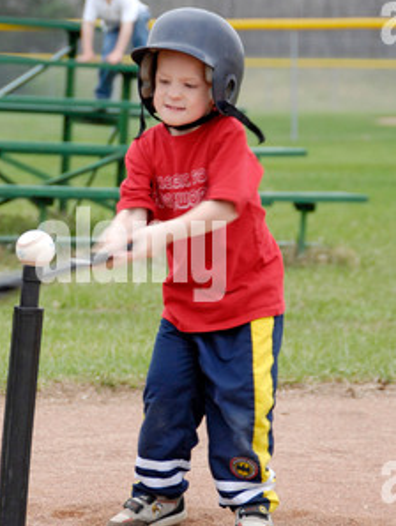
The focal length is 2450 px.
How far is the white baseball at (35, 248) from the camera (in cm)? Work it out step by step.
Opposite edges: (15, 248), (55, 248)
Actual size ≈ 9.4 cm
Size in pixels = 55 - 15 = 40 px
Distance = focal length * actual size / size in pixels = 2450 * 9.4 / 40 = 575.8 cm
